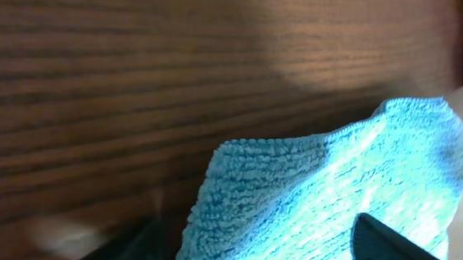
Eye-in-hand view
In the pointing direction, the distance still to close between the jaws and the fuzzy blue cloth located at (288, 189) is 0.020 m.
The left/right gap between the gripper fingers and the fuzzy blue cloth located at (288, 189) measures 0.016 m right.
